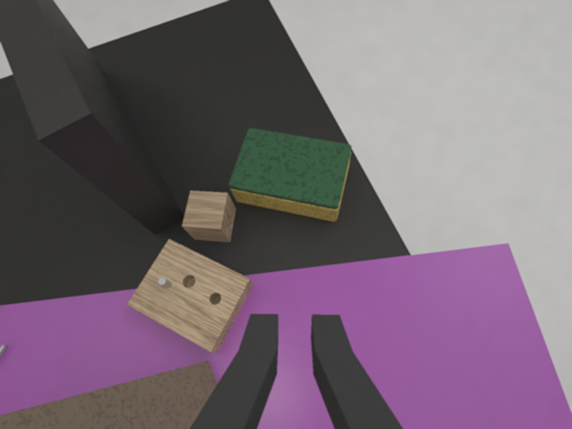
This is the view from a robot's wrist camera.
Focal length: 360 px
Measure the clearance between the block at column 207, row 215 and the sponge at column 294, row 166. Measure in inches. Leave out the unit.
0.3
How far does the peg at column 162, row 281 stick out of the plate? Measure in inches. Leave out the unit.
0.6
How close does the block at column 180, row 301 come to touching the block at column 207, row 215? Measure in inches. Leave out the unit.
0.5
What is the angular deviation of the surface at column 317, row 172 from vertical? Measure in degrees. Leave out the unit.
90
